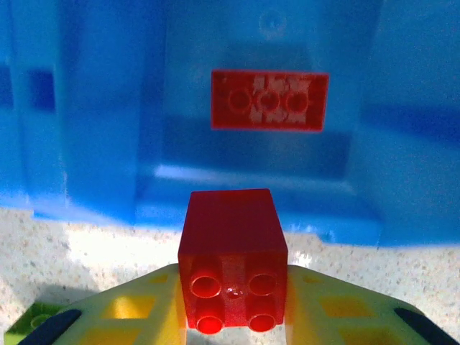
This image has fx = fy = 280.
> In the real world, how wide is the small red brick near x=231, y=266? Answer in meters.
0.031
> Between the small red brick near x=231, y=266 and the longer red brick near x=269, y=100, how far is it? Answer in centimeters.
10.5
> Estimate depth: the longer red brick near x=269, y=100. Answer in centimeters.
15.7
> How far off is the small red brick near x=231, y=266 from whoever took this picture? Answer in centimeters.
8.0
